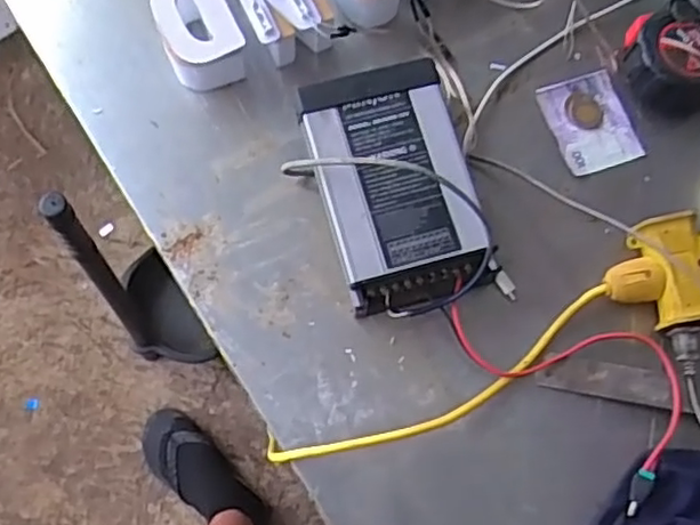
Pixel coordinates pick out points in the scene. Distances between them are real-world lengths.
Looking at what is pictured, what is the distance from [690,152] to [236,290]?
400 mm

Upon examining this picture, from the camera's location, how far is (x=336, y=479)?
527 mm

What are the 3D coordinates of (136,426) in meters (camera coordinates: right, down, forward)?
(-0.367, 0.281, 1.264)

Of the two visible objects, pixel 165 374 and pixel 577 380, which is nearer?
pixel 577 380

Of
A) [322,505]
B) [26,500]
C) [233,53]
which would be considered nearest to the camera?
[322,505]

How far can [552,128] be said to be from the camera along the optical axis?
2.047ft

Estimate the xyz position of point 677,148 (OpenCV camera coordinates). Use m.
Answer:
(0.279, -0.097, 0.626)

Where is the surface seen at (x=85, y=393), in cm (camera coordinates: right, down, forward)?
(-46.0, 22.7, 128.0)

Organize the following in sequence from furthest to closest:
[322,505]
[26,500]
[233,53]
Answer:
1. [26,500]
2. [233,53]
3. [322,505]

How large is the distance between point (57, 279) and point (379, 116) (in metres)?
0.978

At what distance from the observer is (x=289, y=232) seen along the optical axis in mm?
579

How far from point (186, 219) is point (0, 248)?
968mm

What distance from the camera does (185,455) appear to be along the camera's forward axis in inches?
48.66

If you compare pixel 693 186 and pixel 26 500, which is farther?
pixel 26 500

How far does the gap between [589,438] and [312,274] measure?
0.239 m

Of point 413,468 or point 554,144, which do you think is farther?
point 554,144

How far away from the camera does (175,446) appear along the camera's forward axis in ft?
4.056

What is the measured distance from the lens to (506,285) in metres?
0.569

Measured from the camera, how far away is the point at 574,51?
0.645 meters

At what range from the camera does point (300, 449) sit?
530 mm

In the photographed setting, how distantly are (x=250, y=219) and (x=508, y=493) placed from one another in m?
0.282

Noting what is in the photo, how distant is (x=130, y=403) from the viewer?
4.181ft

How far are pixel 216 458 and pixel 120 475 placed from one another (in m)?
0.162
